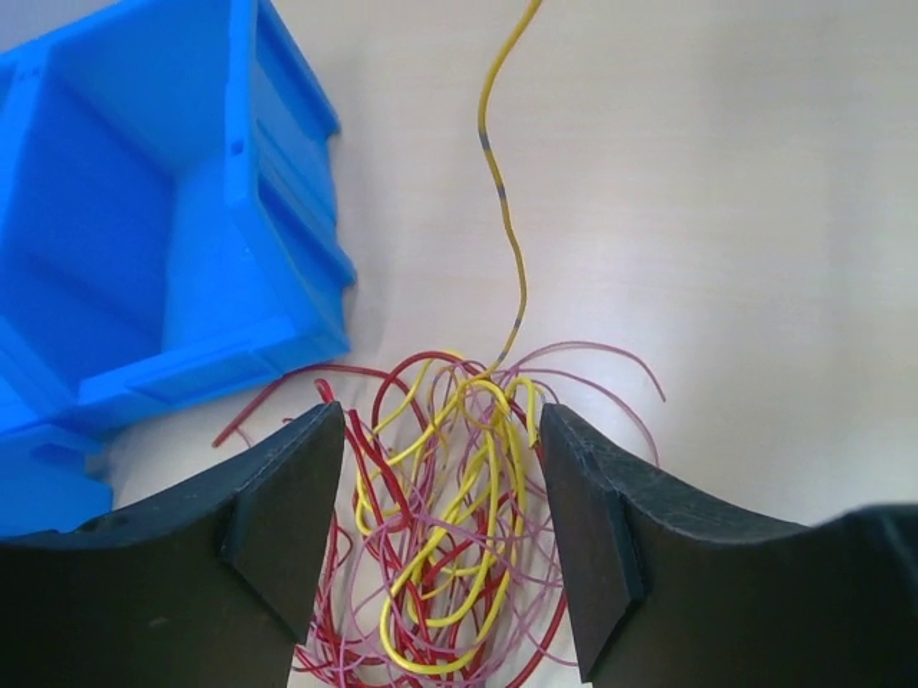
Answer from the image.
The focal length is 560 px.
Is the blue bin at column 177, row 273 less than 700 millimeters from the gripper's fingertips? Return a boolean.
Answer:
True
